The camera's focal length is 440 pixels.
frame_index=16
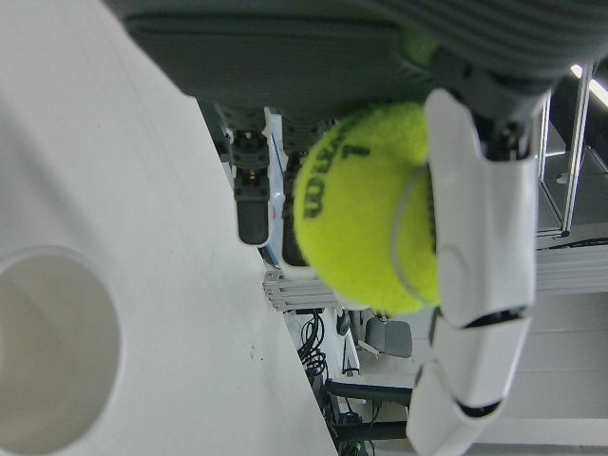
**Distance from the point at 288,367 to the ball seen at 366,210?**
0.712 metres

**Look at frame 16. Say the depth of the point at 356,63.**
0.085 metres

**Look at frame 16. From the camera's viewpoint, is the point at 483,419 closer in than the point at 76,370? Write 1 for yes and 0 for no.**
1

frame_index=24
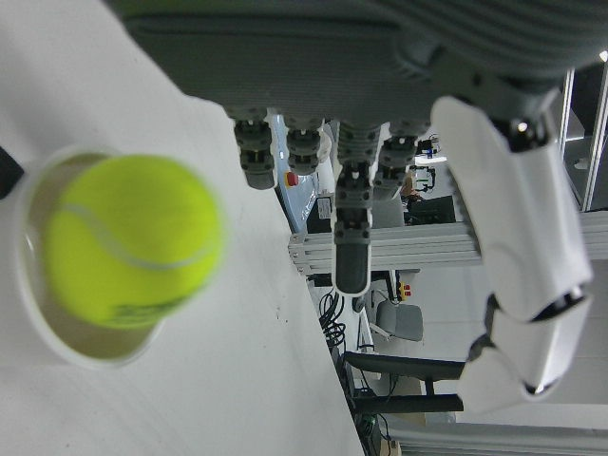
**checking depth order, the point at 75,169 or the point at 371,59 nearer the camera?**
The point at 371,59

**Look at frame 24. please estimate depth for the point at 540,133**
0.076 metres

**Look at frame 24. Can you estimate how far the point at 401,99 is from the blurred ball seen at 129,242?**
0.120 metres

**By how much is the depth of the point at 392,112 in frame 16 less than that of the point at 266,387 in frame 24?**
0.448 metres

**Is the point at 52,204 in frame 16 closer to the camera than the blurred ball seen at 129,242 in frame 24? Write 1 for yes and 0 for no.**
0

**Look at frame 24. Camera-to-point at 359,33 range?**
0.076 metres

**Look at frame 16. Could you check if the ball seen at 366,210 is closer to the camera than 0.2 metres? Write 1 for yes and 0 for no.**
1

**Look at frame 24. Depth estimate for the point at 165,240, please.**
0.171 metres

